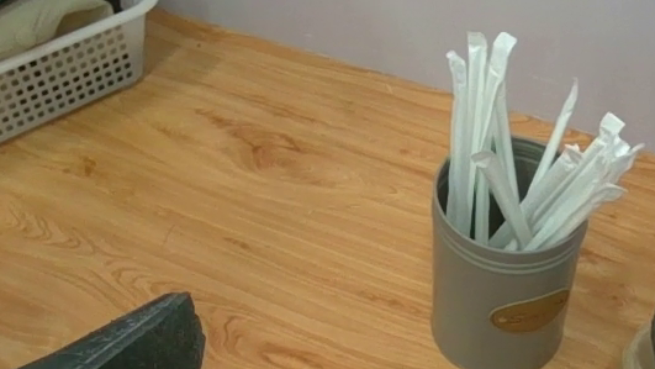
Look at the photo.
Taking depth into account, the spot at pixel (294, 164) and the spot at pixel (438, 135) are 5.6 inches apart.
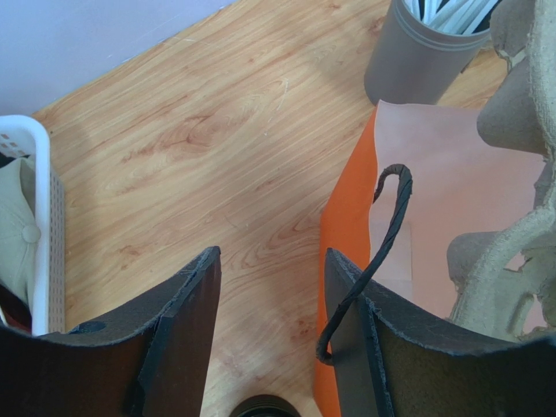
Taking depth into account, the spot at pixel (369, 383) and the spot at pixel (174, 236) are 16.1 inches apart.
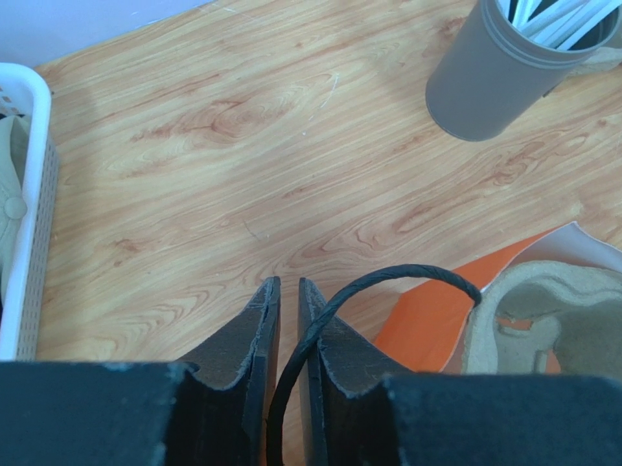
Taking depth into account, the spot at pixel (142, 31) and the spot at pixel (39, 410) are 21.5 inches apart.
